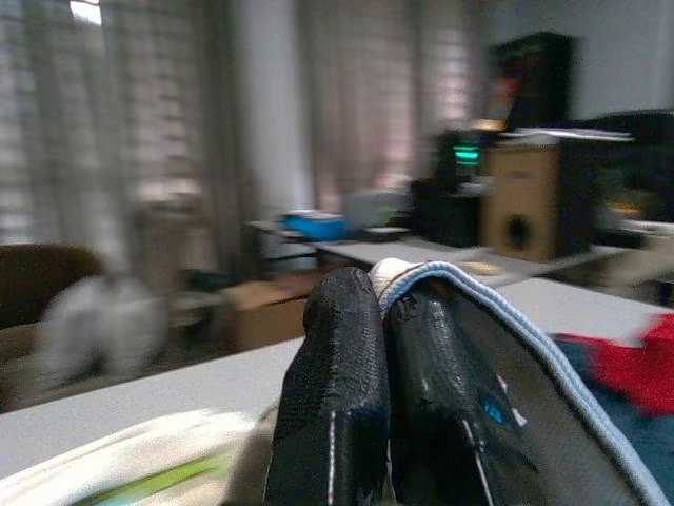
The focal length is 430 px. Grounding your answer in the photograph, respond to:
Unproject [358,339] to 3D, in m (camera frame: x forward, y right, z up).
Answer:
(0.067, 0.003, -0.014)

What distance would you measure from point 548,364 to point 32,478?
1.134 feet

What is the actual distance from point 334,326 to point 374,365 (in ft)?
0.04

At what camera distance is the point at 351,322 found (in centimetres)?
7.2

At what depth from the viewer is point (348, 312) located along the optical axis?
7.5cm

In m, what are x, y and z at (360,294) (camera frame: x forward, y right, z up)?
(0.082, 0.004, -0.008)

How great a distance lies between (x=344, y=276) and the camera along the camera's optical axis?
9.0cm

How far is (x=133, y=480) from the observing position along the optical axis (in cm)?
31.1

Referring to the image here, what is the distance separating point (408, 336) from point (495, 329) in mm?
37

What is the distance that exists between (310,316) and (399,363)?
2.1cm

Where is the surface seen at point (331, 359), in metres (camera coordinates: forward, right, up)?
(0.064, -0.001, -0.016)

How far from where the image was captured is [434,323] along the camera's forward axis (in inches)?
2.89

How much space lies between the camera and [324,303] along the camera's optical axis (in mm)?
80

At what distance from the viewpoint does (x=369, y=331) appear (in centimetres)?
7.0

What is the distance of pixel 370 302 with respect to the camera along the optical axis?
0.08 meters

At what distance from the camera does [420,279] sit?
0.09m
